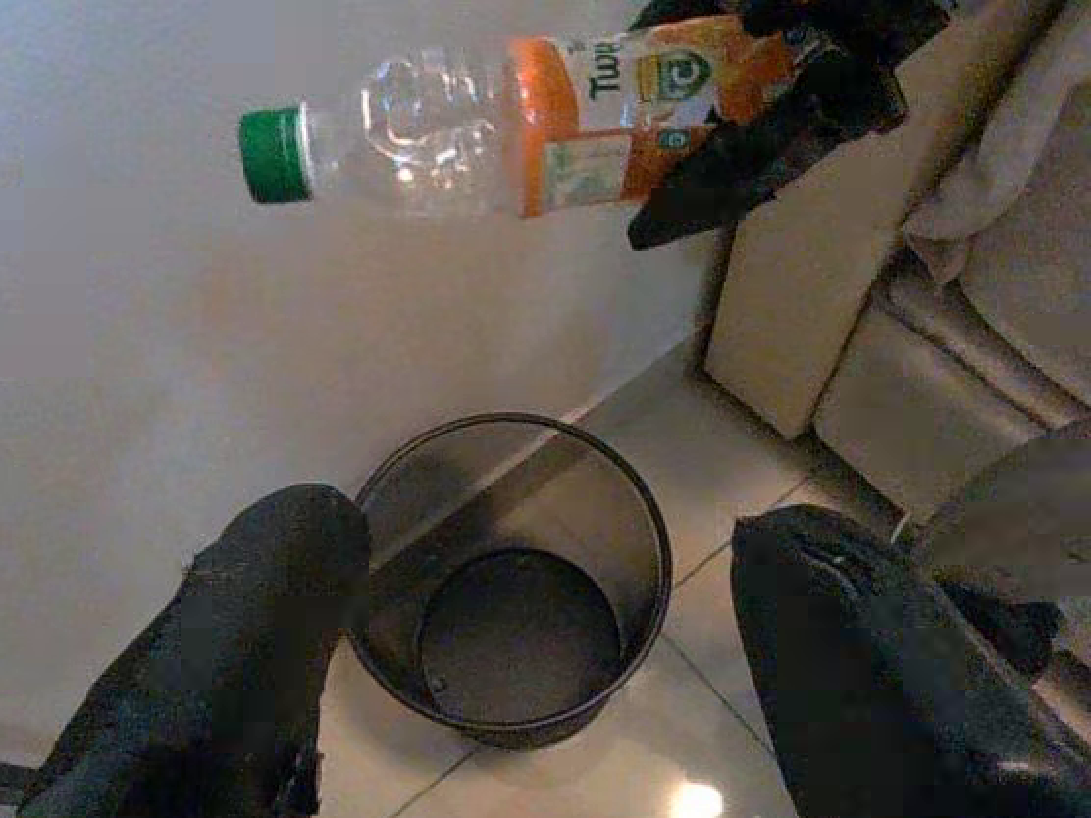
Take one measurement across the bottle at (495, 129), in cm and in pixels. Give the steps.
Physical size ≈ 16.5 cm
Edge pixels: (244, 159), (778, 97)
Size in pixels = √((778 - 244)² + (159 - 97)²) = 538 px
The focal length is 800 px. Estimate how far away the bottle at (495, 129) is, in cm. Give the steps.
Depth = focal length × physical size / size in pixels = 800 × 16.5 / 538 = 24.5 cm
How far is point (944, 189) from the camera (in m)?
0.56
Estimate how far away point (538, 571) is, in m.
0.87
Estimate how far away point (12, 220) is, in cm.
34.2
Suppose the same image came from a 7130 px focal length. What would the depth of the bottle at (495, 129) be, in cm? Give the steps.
Depth = focal length × physical size / size in pixels = 7130 × 16.5 / 538 = 218.7 cm
